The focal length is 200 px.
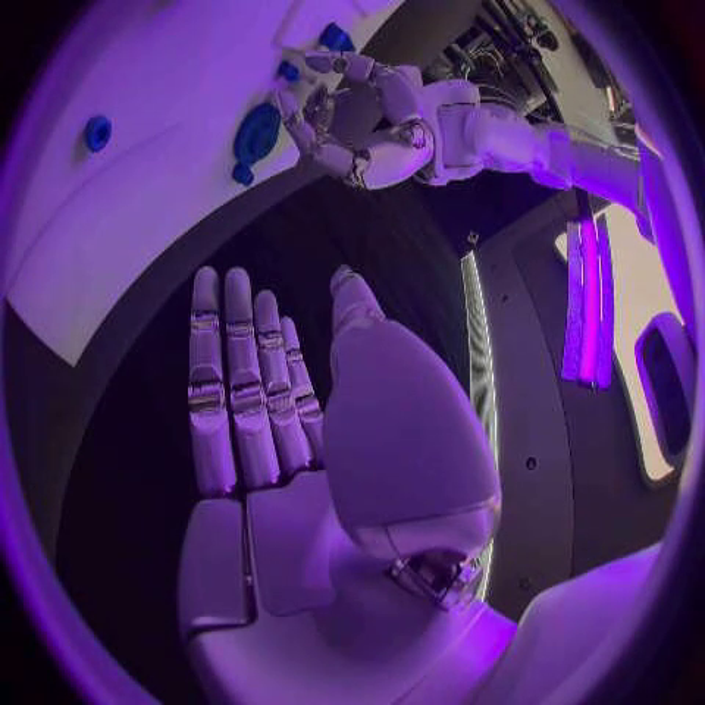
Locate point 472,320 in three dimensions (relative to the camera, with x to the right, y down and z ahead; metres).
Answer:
(1.482, -0.291, 2.081)

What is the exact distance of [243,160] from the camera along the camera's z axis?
0.156 metres

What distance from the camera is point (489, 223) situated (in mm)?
2223

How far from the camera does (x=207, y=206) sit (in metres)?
0.169

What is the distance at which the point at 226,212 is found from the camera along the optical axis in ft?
0.730

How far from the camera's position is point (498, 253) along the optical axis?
6.944 ft

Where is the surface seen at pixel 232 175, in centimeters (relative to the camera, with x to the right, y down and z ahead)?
(-13.3, -16.3, 17.1)

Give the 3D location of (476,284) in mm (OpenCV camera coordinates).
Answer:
(1702, -712, 2241)

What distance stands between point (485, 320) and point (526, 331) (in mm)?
516

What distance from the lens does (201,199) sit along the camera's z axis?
0.498 ft

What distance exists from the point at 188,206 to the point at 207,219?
56 millimetres

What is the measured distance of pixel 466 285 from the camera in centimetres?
237.8

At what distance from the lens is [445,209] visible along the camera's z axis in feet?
7.524

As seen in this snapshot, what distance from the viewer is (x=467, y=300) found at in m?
2.263
